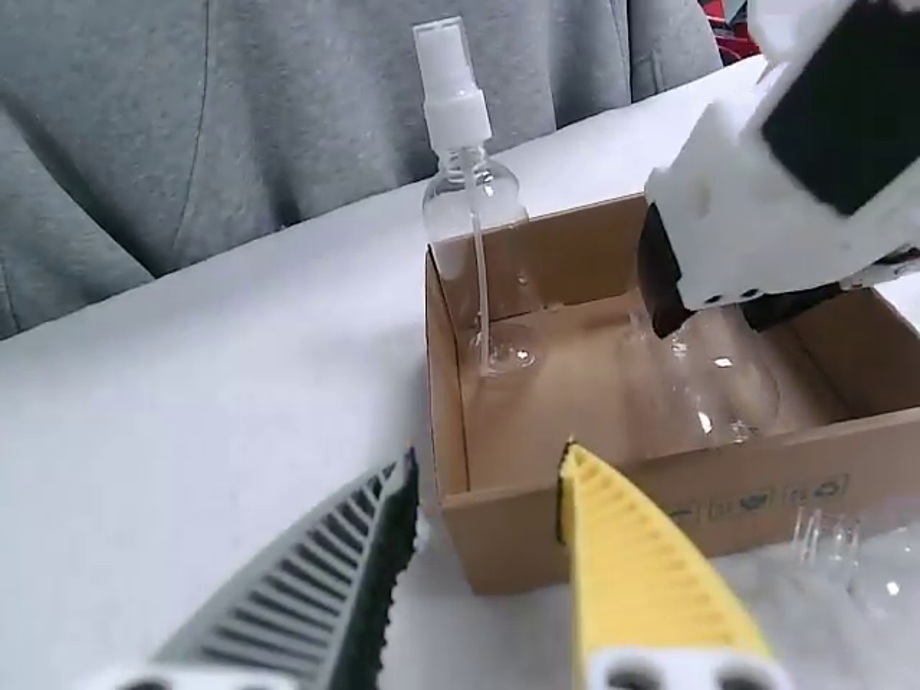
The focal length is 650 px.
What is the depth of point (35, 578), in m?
0.269
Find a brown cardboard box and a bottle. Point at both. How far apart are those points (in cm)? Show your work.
Brown cardboard box: at (841, 449), depth ≈ 18.6 cm
Bottle: at (470, 197), depth ≈ 25.2 cm
Difference in the image plane ≈ 13.6 cm
Depth difference = 25.2 - 18.6 = 6.6 cm
Total distance = √(difference in the image plane² + depth difference²) = √(13.6² + 6.6²) = 15.1 cm
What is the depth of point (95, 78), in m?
0.372
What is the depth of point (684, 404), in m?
0.268
